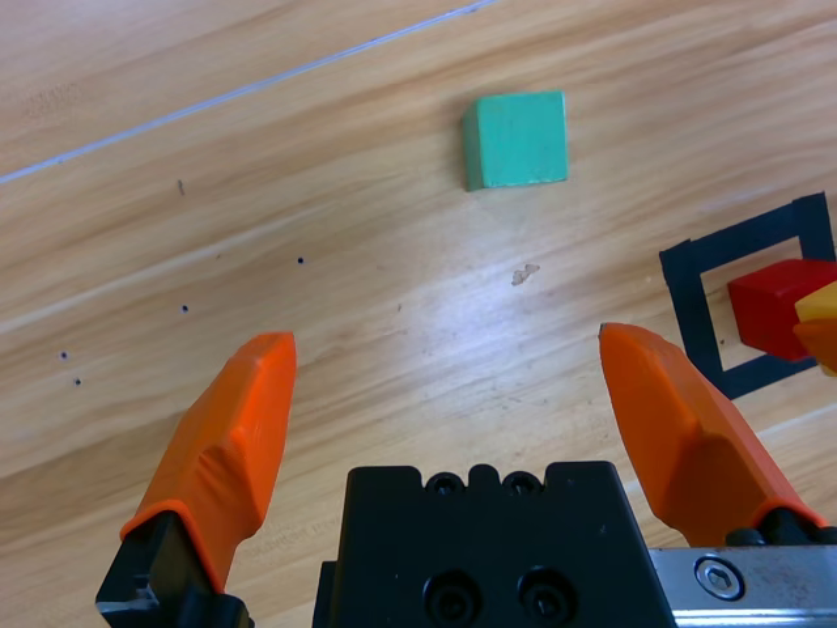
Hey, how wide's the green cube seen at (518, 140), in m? ~0.050m.
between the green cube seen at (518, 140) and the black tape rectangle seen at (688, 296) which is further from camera The black tape rectangle.
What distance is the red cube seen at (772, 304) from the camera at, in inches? ~10.5in.
